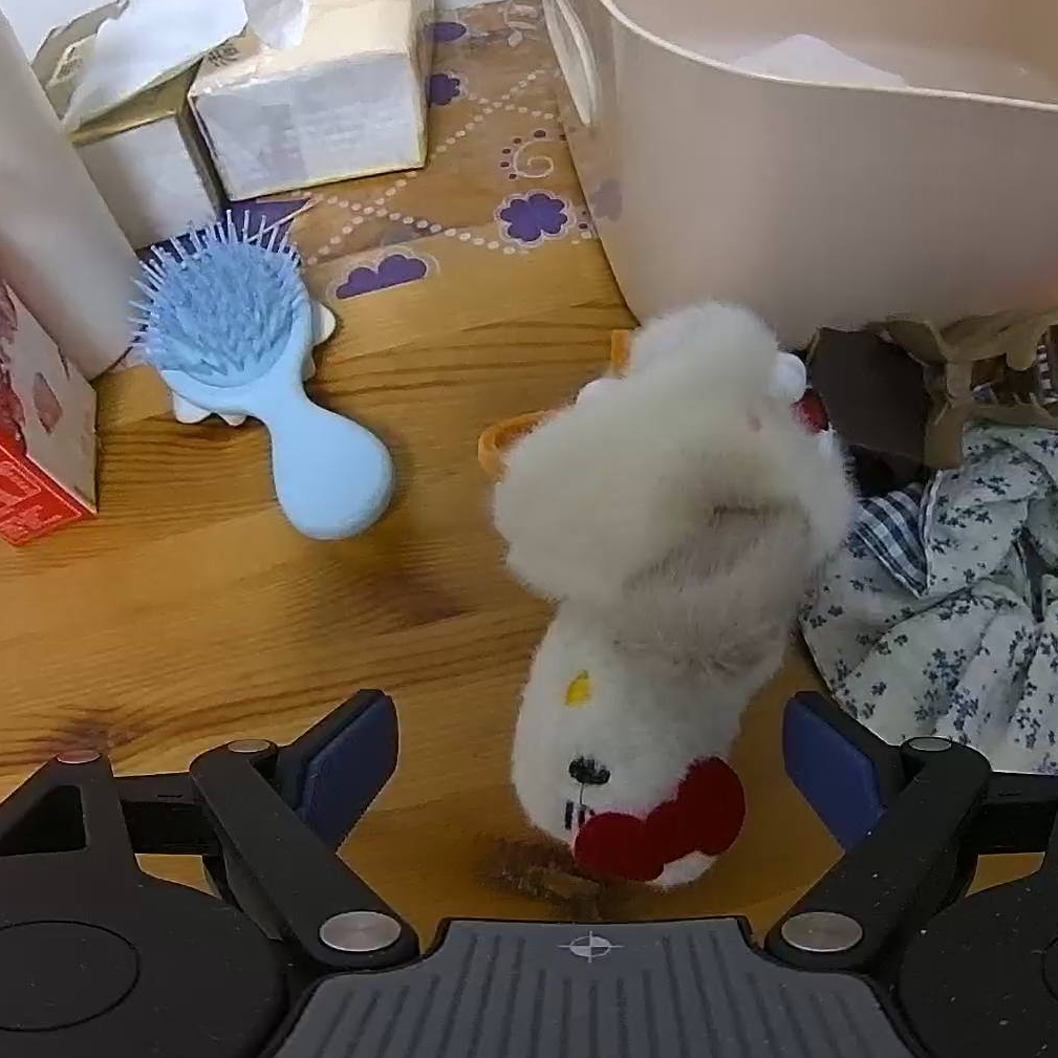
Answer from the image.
Coming at the pale blue hairbrush from the side opposite the white plush toy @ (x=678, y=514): is that the left or right in the camera image?

Left.

If this photo were rotated a quarter turn clockwise, would the pale blue hairbrush end up below or above the white plush toy?

Above.

Suppose a sheet of paper hides the photo's right half. Would most of the beige bin @ (x=1034, y=168) be hidden?

Yes.

Of two statements, 'the beige bin @ (x=1034, y=168) is left of the centre' and 'the beige bin @ (x=1034, y=168) is right of the centre', which is true, the second or the first?

The second.

